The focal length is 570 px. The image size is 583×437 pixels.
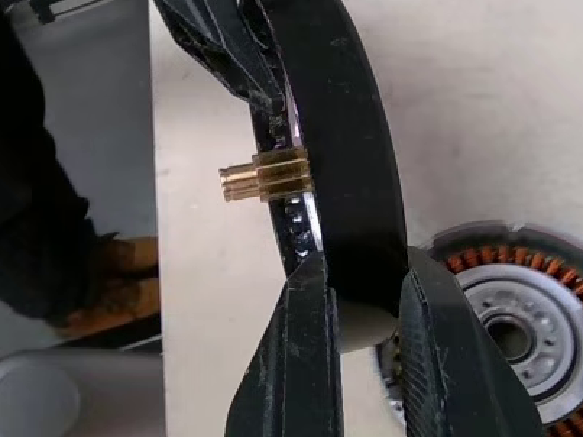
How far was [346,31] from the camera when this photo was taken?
9.4 cm

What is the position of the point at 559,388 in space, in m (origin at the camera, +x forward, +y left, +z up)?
(0.169, -0.080, -0.050)

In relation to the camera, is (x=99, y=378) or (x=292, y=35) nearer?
(x=292, y=35)

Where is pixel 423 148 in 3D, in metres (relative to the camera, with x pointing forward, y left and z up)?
(0.274, -0.064, 0.035)

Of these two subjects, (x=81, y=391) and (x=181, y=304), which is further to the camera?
(x=81, y=391)

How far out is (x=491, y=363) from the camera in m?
0.071

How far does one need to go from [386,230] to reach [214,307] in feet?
0.554

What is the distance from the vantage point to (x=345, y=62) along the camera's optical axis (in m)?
0.091

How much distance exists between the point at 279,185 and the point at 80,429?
359 millimetres

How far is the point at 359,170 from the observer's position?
88 mm

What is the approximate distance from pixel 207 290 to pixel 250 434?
0.191 metres

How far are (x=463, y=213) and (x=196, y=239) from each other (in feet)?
0.406

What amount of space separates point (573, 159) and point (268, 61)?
190 mm

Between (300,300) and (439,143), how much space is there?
0.211m

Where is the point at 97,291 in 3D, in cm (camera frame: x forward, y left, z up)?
(110.1, 37.2, -13.9)

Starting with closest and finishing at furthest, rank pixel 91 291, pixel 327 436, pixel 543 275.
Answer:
pixel 327 436
pixel 543 275
pixel 91 291

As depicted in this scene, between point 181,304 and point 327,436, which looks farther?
point 181,304

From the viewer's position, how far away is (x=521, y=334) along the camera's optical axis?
7.17 inches

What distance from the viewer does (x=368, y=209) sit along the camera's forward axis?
0.288 ft

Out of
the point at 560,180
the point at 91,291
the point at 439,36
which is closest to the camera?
the point at 560,180

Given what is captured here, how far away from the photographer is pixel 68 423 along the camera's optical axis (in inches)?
15.44

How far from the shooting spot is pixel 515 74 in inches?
11.51

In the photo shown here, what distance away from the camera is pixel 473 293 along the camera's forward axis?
196 mm
